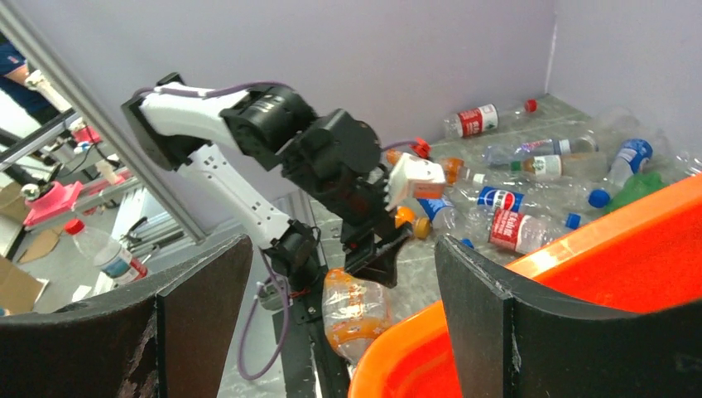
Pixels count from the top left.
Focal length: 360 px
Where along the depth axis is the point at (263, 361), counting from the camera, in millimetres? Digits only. 627
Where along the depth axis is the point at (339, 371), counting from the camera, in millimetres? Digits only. 577
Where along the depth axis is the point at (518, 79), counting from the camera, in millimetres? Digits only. 939
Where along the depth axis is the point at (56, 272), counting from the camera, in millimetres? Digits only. 2454
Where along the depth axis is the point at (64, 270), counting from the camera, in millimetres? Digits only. 2439
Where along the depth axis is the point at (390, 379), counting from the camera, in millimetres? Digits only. 184
